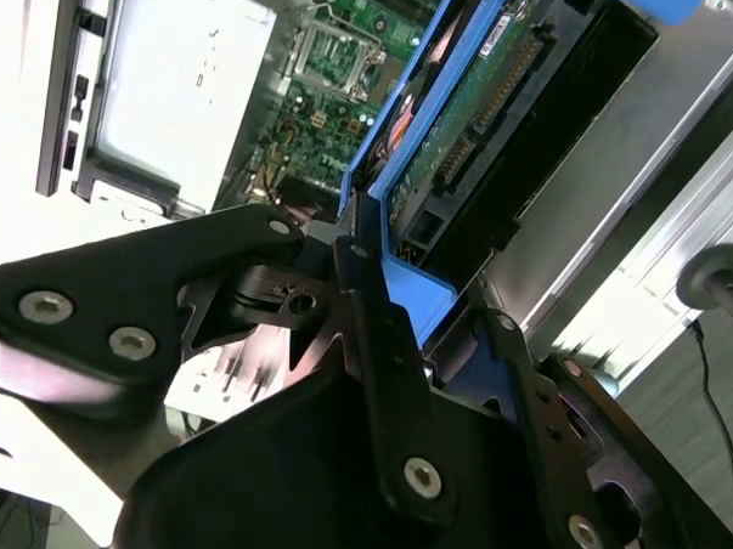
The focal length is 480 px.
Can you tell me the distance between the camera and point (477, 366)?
0.116 meters

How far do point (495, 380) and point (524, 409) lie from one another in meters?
0.014

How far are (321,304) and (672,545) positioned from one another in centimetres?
8.1

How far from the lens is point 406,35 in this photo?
38.7 centimetres

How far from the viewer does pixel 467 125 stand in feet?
0.398

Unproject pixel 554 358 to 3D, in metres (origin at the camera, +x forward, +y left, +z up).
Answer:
(0.122, -0.048, -0.021)

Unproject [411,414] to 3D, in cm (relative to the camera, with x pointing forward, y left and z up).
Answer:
(7.4, -0.7, -2.2)

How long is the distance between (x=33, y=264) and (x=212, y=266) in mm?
28

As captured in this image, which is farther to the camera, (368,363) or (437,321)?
(437,321)

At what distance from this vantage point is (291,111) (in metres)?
0.417

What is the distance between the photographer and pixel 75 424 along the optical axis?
0.215 ft

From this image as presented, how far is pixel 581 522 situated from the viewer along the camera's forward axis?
0.071 meters

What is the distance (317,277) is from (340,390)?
3.4 centimetres

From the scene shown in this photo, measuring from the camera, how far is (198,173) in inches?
11.95

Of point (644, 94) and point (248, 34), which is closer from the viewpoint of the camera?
point (248, 34)

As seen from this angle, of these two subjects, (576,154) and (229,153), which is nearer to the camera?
(229,153)

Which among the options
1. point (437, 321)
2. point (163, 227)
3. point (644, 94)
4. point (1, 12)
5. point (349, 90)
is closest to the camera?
point (163, 227)

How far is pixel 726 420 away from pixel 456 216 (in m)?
2.245

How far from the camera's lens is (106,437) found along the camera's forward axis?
6.6 centimetres

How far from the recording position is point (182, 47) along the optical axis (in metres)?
0.265

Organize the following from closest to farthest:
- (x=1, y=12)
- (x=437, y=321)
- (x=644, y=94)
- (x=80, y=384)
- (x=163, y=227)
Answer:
1. (x=80, y=384)
2. (x=163, y=227)
3. (x=437, y=321)
4. (x=1, y=12)
5. (x=644, y=94)

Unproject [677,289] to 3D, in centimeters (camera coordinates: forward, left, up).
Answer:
(52.8, -34.6, -1.7)

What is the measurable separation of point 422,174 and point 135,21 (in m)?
0.213
